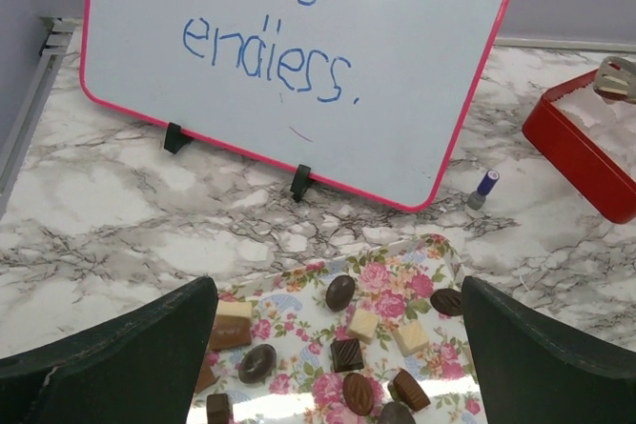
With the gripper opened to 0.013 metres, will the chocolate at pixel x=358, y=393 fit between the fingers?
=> No.
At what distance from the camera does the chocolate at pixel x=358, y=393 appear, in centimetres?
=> Around 34.9 centimetres.
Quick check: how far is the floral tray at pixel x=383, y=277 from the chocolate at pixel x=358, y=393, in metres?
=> approx 0.119 metres
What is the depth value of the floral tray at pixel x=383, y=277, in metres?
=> The floral tray at pixel x=383, y=277 sits about 0.422 metres away.
